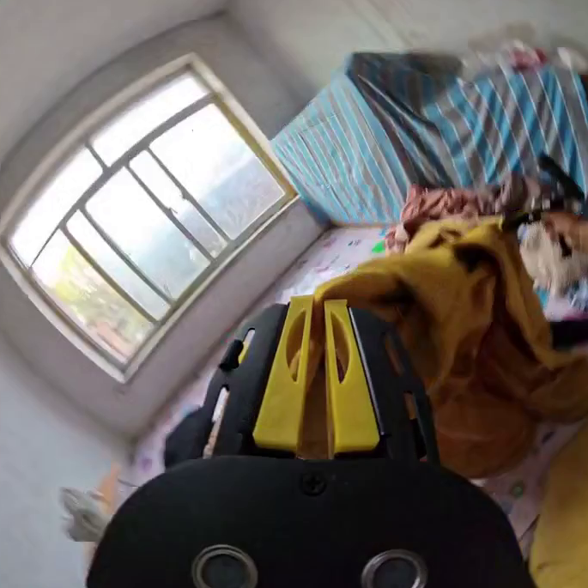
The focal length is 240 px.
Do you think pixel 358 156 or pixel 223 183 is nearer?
pixel 358 156

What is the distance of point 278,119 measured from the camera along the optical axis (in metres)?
1.964

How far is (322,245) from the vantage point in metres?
2.194

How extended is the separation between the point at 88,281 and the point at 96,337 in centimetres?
56.0

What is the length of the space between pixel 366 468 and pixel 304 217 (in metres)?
2.378

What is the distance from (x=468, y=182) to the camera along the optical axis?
3.162ft

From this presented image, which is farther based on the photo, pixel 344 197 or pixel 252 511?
pixel 344 197

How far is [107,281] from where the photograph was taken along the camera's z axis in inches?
74.31

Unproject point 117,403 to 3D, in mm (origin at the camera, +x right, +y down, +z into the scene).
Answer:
(-1773, 1065, 1883)

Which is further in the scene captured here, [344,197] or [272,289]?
[272,289]

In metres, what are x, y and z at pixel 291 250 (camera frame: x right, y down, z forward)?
(-0.027, -0.424, 2.317)

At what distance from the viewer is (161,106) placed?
1.666 m

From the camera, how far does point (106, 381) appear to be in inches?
71.56

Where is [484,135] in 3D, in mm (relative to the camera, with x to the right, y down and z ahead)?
(837, -722, 732)

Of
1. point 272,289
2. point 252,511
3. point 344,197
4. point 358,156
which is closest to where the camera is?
point 252,511

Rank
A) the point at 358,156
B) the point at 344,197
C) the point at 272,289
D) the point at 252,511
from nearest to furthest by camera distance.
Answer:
the point at 252,511 → the point at 358,156 → the point at 344,197 → the point at 272,289

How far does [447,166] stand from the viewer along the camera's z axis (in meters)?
0.994

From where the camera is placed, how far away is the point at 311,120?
1.367 metres

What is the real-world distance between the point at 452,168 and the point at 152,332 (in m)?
2.673

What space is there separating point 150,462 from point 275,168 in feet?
9.903

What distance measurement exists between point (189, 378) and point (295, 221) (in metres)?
1.832

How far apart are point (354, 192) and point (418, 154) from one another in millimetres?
583

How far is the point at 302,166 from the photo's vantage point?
1837 mm
